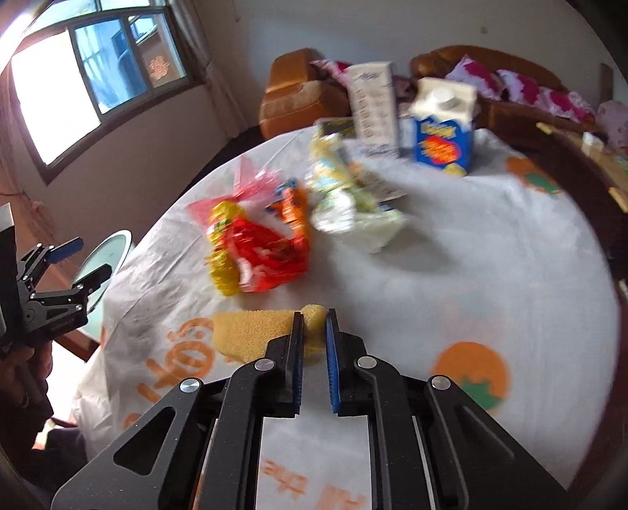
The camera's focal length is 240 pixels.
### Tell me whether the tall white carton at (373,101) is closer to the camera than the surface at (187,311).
No.

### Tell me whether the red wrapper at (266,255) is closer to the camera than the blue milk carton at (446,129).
Yes.

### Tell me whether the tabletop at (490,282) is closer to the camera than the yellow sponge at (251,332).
No.

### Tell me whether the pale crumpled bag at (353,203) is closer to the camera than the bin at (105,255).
Yes.

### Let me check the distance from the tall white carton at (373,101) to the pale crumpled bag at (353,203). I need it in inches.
The distance is about 6.4 inches.

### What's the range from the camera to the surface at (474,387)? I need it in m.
It's 0.103 meters away.

